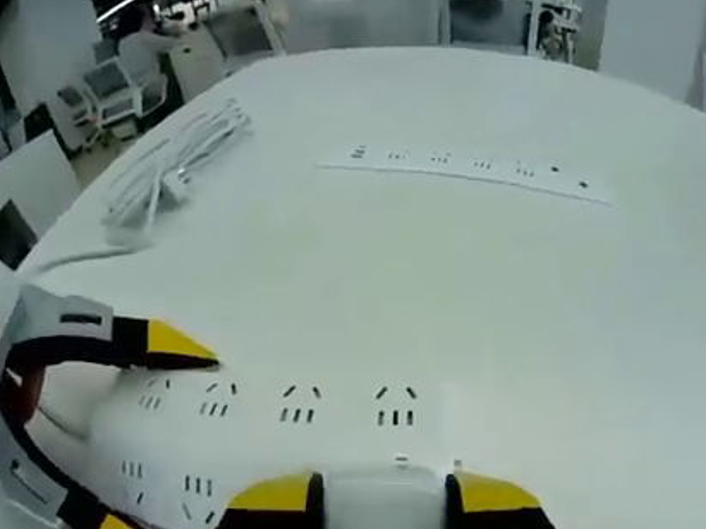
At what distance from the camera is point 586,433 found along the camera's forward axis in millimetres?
145

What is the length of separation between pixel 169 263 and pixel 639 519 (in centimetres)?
38.0

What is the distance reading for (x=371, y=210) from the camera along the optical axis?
29.3 cm

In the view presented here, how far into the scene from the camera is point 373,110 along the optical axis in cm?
44.5

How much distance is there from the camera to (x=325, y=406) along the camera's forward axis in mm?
155

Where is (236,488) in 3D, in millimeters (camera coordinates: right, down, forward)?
(-53, 94, 130)

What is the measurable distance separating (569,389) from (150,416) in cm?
23.0

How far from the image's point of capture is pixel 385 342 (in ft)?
0.673

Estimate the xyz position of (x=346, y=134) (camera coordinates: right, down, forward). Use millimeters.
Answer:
(-10, -150, 401)

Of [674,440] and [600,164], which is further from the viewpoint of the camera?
[600,164]

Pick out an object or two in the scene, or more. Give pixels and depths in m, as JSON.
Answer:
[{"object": "power strip", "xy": [299, 426], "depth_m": 0.148}, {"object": "charger", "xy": [385, 521], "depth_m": 0.077}]

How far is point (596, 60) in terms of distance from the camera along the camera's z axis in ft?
5.578

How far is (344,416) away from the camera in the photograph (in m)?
0.150

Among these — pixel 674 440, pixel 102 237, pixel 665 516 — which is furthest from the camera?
pixel 102 237

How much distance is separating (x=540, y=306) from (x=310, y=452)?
0.162 meters

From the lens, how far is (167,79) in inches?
97.25

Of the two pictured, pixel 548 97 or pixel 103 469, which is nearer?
pixel 103 469

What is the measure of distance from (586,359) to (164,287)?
1.015 ft
